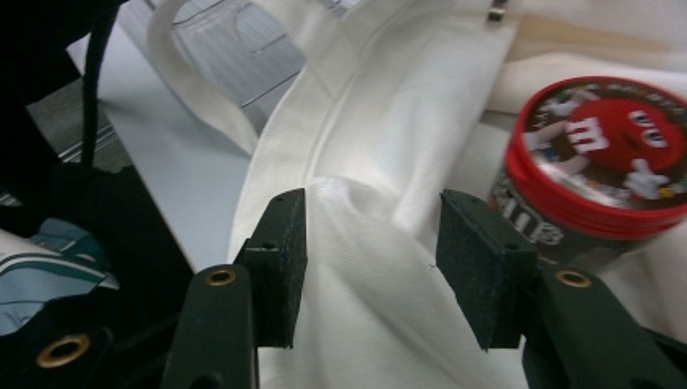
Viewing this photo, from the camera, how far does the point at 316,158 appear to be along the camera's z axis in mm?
179

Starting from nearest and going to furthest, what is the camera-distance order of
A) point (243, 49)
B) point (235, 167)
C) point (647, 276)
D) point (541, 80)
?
point (647, 276) → point (541, 80) → point (235, 167) → point (243, 49)

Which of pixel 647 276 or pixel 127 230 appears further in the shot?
pixel 127 230

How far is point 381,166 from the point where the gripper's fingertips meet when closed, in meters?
0.066

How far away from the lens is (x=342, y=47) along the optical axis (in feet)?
0.576

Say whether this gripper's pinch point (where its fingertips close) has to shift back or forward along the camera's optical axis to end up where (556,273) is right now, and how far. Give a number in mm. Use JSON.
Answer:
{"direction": "back", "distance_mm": 45}

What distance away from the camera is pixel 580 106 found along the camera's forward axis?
0.421ft

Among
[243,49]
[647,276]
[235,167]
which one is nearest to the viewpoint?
[647,276]

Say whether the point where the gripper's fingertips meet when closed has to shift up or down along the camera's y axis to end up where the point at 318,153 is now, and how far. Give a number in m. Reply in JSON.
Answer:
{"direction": "up", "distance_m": 0.027}

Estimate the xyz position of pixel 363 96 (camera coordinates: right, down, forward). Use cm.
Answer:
(1.2, -5.5, 19.7)

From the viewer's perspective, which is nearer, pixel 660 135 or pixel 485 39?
pixel 660 135

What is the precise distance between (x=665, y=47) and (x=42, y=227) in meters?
0.407

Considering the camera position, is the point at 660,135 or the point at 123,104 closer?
the point at 660,135

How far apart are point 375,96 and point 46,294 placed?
21.2cm

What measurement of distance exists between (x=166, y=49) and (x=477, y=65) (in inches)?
6.97

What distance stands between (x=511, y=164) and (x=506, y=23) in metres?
0.113

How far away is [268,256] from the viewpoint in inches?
2.83

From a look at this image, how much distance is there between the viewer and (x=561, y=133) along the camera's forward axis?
124 millimetres

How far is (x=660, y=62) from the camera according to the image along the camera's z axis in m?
0.183

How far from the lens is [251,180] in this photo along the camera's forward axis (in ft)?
0.515

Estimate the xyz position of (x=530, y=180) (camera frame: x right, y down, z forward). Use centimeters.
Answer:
(6.6, -0.5, 12.3)

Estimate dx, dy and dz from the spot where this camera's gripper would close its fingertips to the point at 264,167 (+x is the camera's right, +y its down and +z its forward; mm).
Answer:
(-44, -19, 48)

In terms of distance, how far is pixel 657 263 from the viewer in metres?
0.161

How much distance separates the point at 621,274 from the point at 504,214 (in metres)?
0.068

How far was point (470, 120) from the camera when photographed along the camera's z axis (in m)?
0.169

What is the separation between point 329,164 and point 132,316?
0.478ft

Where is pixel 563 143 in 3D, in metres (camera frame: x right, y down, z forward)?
(0.076, -0.018, 0.122)
